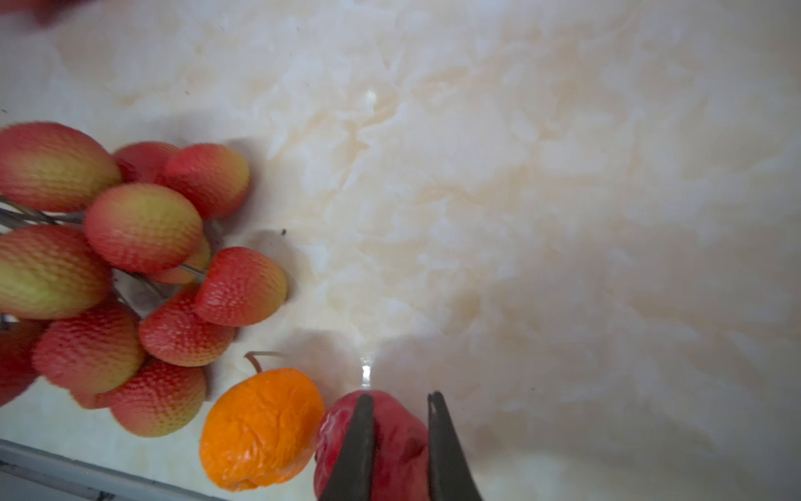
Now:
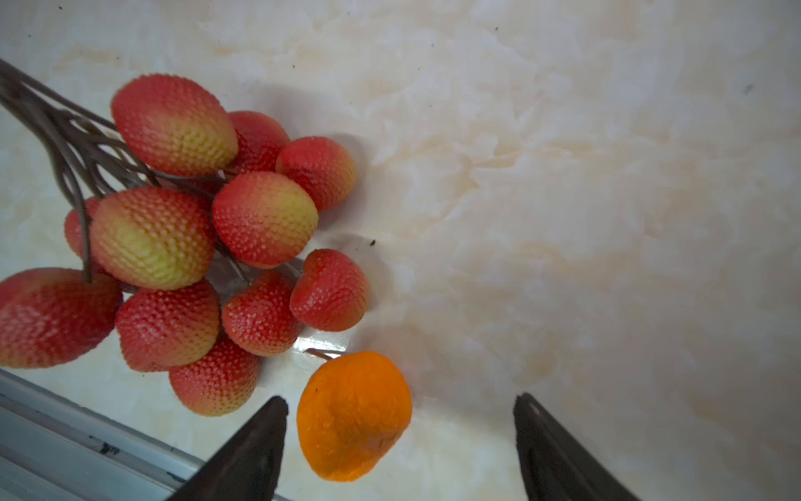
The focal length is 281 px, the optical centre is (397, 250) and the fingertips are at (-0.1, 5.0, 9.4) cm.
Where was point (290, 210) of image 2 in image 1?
[145, 209]
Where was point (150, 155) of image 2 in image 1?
[21, 197]
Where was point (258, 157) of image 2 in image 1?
[149, 180]
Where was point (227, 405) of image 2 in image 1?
[167, 422]
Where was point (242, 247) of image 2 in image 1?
[114, 258]
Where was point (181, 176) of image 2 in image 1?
[69, 212]
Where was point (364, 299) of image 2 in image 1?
[270, 286]
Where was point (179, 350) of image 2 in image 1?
[95, 373]
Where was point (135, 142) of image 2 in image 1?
[4, 188]
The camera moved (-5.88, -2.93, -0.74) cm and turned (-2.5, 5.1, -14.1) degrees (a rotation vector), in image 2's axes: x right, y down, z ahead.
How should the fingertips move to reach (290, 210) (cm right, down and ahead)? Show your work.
Match in image 1: (145, 209)
Lens distortion: small
With the camera's turn undone = (145, 209) rotated by (2.5, -5.1, 14.1) degrees = (114, 122)
Disparity in x = 114 − 290 = -176 px
Pixels from centre = 114 − 397 = -283 px
Depth = (focal length × move right − pixels from centre × move ahead) ÷ disparity = (281 × (-5.88) − (-283) × (-0.74)) ÷ (-176) = (-1652.28 − 209.42) ÷ (-176) = -1861.7 ÷ (-176) = 10.6 cm
Right of the camera = (x − centre x) × depth ÷ focal length = (290 − 397) × 10.6 ÷ 281 = -4.0 cm
Down from the camera = (y − centre y) × depth ÷ focal length = (210 − 250) × 10.6 ÷ 281 = -1.5 cm
From the fingertips = (right, down, depth) − fingertips = (-4.0, -1.5, 10.6) − (-0.1, 5.0, 9.4) = (-3.9, -6.5, 1.2) cm
If I closed now, would that point be between the fingertips? no
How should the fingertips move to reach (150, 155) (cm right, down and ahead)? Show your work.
Match in image 1: (21, 197)
Lens distortion: small
With the camera's turn undone = (21, 197) rotated by (2.5, -5.1, 14.1) degrees = (-35, 68)
Disparity in x = -35 − 150 = -185 px
Pixels from centre = -35 − 397 = -432 px
Depth = (focal length × move right − pixels from centre × move ahead) ÷ disparity = (281 × (-5.88) − (-432) × (-0.74)) ÷ (-185) = (-1652.28 − 319.68) ÷ (-185) = -1971.96 ÷ (-185) = 10.7 cm
Right of the camera ≈ -9.4 cm
Down from the camera ≈ -3.4 cm
From the fingertips = (right, down, depth) − fingertips = (-9.4, -3.4, 10.7) − (-0.1, 5.0, 9.4) = (-9.3, -8.4, 1.3) cm
If I closed now, would that point be between the fingertips? no
